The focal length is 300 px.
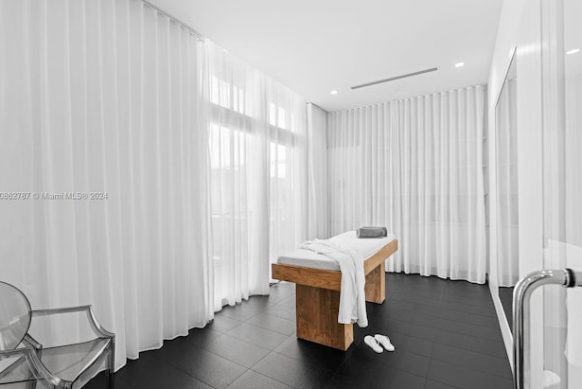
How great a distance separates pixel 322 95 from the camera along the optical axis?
4.64 metres

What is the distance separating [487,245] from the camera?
4.20m

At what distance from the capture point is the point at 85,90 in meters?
2.07

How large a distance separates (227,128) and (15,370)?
2.59m

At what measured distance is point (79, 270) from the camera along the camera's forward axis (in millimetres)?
2035

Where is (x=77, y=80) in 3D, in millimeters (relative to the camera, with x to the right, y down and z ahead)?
(-1474, -782, 2041)

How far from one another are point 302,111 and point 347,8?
2.38m

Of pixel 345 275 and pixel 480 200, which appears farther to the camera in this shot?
pixel 480 200

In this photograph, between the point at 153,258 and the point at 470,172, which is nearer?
the point at 153,258

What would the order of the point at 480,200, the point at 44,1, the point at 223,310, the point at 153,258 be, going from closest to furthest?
the point at 44,1 → the point at 153,258 → the point at 223,310 → the point at 480,200

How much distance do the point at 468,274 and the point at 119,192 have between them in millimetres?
4489

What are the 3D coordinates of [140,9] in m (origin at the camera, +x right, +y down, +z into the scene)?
(-1.24, -1.52, 2.45)

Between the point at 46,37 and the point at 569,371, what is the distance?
3039mm

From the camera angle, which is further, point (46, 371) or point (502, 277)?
point (502, 277)

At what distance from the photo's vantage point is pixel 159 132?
259cm

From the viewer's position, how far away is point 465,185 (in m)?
4.35

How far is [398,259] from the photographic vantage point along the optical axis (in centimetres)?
480

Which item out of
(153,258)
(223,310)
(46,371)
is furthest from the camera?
(223,310)

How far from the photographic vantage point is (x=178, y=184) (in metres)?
2.73

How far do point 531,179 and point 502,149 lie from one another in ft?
4.41

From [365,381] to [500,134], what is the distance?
7.81ft

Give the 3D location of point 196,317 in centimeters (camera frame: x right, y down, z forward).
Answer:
(-91, 119, 285)

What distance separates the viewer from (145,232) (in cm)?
246
